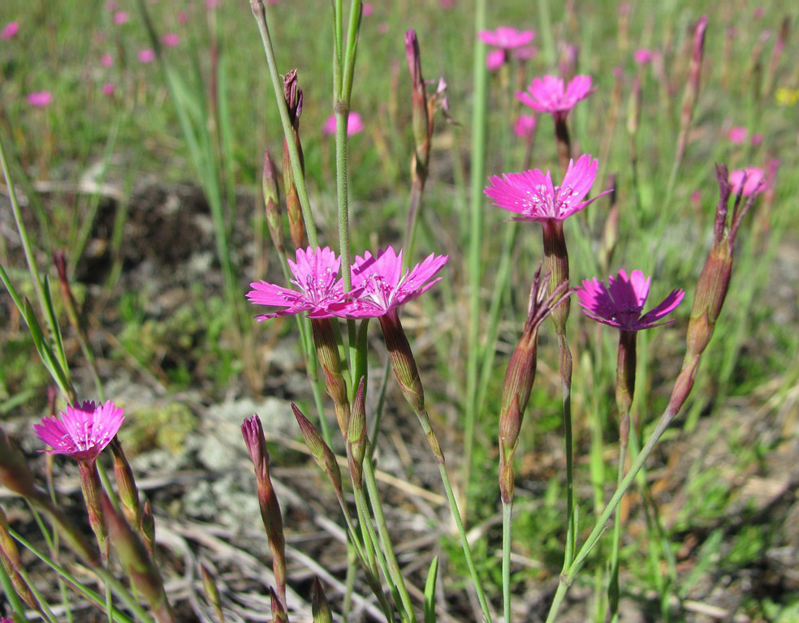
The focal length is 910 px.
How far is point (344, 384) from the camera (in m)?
0.124
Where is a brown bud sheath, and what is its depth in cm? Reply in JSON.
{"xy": [522, 377], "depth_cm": 11.8}
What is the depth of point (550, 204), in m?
0.126
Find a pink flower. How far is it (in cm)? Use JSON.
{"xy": [543, 192], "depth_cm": 12.9}
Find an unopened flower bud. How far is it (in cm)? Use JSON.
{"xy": [272, 202], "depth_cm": 13.8}
